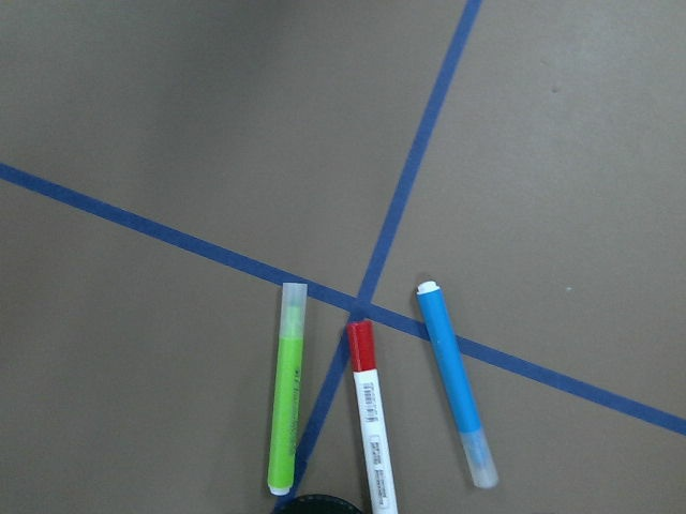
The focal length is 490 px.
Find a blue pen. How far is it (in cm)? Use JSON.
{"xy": [430, 295], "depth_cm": 31.5}
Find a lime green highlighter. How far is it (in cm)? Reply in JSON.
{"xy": [294, 295], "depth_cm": 31.6}
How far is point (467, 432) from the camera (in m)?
0.31
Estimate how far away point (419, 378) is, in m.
0.32
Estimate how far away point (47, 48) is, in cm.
34.0
